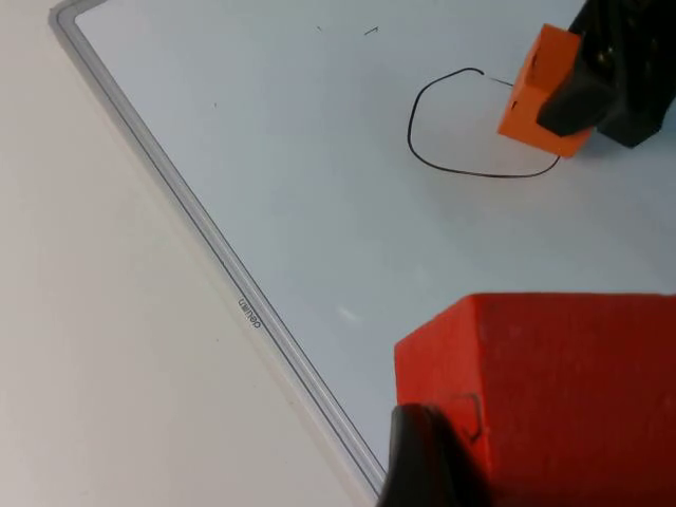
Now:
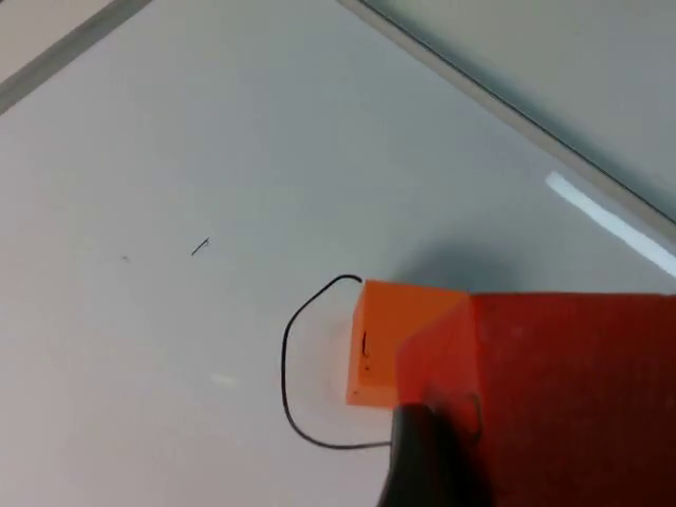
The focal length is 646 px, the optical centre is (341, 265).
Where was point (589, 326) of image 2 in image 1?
on the gripper
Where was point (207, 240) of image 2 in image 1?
[376, 28]
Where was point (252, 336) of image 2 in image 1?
[395, 92]
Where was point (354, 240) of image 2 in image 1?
[483, 51]
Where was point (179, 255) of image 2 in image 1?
[356, 35]
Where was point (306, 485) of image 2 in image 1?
[410, 184]
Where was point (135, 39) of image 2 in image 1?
out of view
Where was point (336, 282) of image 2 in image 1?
[463, 72]
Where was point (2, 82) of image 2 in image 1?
out of view
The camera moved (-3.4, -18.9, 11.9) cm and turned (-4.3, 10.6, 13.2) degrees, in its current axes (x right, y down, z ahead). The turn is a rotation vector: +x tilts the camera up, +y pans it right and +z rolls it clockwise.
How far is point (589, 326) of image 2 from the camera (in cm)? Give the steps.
Match in image 1: it moves with the camera, so can't triangulate
Estimated depth ≈ 10.1 cm
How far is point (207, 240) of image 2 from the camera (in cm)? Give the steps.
Match in image 1: (376, 28)
Lens distortion: small
Corrected for the turn = (376, 28) rotated by (4.3, -10.6, -13.2) degrees = (192, -20)
Shift in y = -20 - 240 = -260 px
Pixels from centre = -20 - 265 = -285 px
Depth = (focal length × move down - pixels from centre × move ahead) / shift = (646 × (-18.9) - (-285) × 11.9) / (-260) = (-12209.4 - (-3391.5)) / (-260) = -8817.9 / (-260) = 33.9 cm
